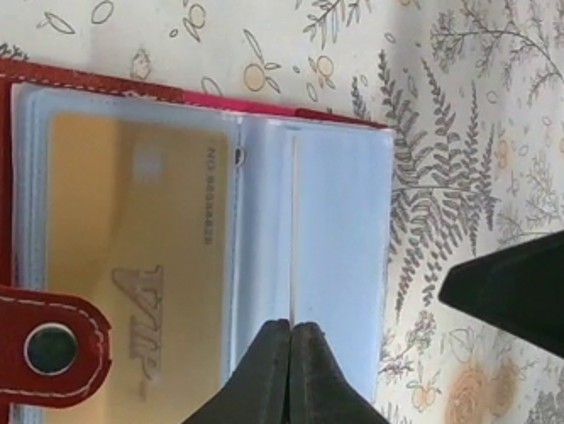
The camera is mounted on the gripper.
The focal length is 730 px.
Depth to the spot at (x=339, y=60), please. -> 0.244 m
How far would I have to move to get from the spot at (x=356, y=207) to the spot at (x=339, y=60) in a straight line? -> 0.050 m
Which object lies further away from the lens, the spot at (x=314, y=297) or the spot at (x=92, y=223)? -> the spot at (x=314, y=297)
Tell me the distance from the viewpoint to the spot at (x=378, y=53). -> 0.261 m
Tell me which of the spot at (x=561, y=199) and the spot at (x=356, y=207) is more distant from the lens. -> the spot at (x=561, y=199)
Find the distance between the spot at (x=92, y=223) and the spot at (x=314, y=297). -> 0.085 m
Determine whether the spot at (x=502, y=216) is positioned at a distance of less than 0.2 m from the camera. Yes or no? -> no
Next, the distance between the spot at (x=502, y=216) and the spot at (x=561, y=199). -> 0.078 m
